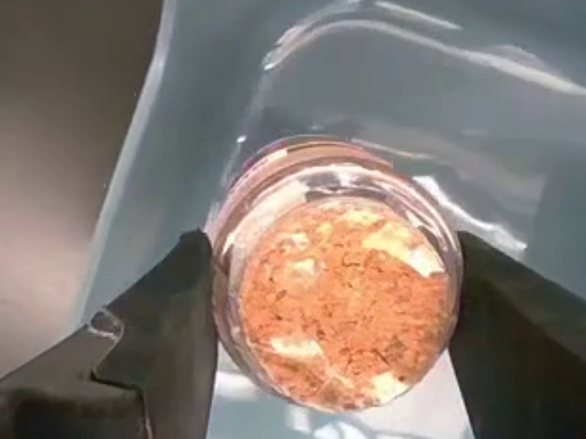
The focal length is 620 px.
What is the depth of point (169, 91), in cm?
13.6
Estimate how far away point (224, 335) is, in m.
0.093
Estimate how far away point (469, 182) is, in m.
0.207
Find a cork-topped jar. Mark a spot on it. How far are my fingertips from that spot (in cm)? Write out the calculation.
Where the fingertips would meet: pixel (341, 266), depth: about 10.9 cm
Cork-topped jar: pixel (339, 265), depth: about 9.1 cm
Forward = object depth - fingertip depth = 9.1 - 10.9 = -1.8 cm
Right of the fingertips: about -0.2 cm
Down from the fingertips: about -0.3 cm
Distance = sqrt(forward^2 + right^2 + down^2) = sqrt((-1.8)^2 + (-0.2)^2 + (-0.3)^2) = 1.8 cm
